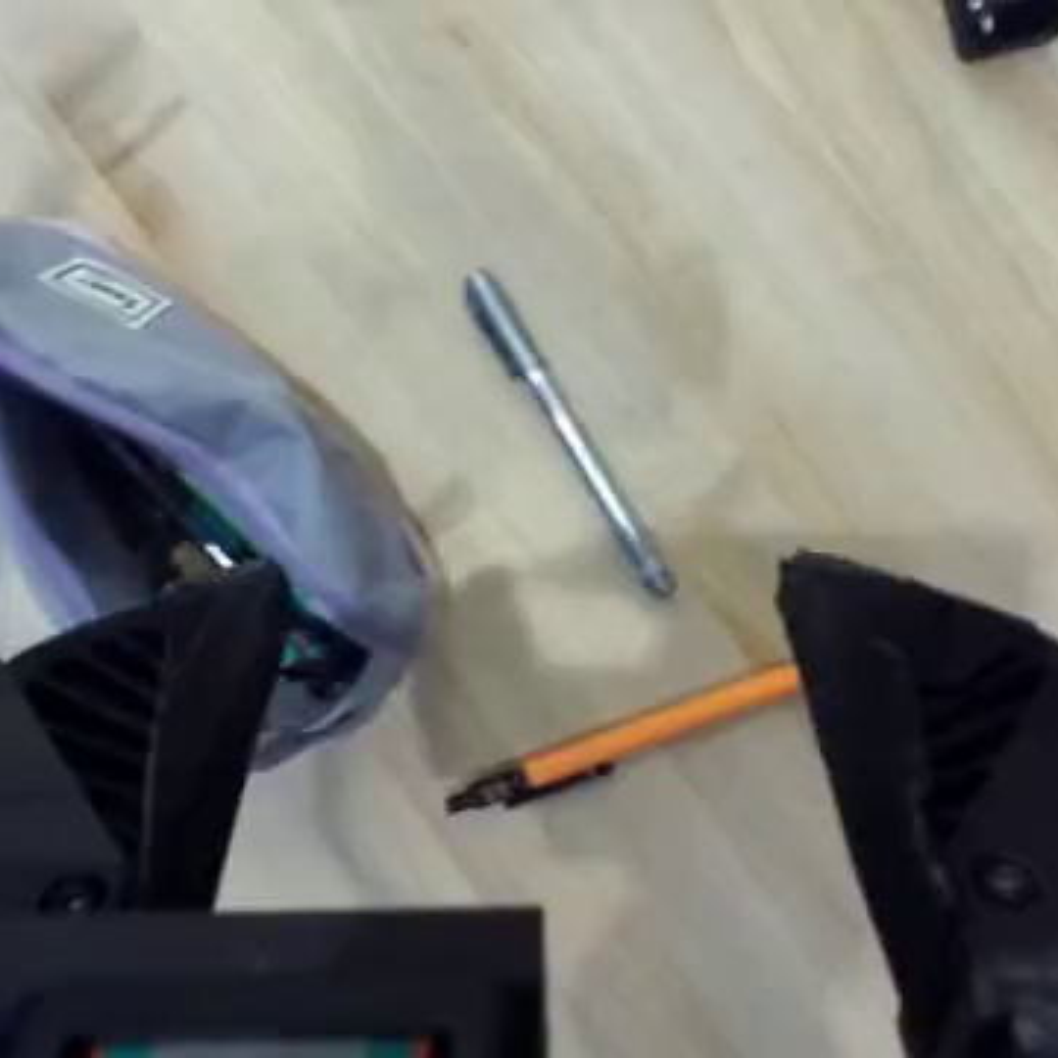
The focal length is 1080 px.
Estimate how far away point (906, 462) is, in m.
0.408
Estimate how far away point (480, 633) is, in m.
0.415
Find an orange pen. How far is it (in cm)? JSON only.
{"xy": [551, 768], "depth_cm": 40.4}
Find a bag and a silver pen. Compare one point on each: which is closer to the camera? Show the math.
Bag: at (224, 471), depth ≈ 32.8 cm
Silver pen: at (492, 307), depth ≈ 40.9 cm
Comparison: 32.8 < 40.9
Closer: bag
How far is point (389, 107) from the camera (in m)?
0.422
